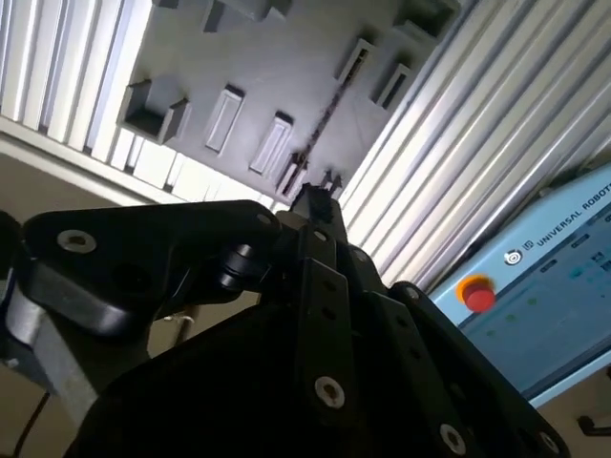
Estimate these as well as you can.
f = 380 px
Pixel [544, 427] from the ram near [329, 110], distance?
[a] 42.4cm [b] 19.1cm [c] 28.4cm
[c] 28.4cm
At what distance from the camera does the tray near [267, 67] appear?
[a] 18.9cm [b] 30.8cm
[b] 30.8cm
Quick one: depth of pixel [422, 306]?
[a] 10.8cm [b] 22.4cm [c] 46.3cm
[a] 10.8cm
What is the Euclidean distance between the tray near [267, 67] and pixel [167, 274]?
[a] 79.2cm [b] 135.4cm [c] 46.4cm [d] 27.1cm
[d] 27.1cm
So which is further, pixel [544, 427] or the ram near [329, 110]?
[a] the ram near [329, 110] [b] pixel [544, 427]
[a] the ram near [329, 110]
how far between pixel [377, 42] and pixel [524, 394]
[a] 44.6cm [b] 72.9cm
[a] 44.6cm
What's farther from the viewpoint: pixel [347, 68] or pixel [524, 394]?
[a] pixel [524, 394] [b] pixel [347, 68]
[a] pixel [524, 394]
